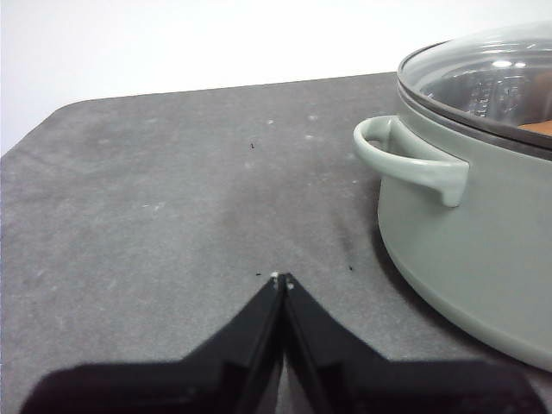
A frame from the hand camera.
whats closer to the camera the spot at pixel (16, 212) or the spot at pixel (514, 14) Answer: the spot at pixel (16, 212)
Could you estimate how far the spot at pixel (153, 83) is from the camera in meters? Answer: around 0.713 meters
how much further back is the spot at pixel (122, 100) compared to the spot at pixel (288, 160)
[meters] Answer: around 0.239 meters
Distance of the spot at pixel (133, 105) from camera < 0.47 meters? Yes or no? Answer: no
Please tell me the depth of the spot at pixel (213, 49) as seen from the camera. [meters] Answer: around 0.694 meters
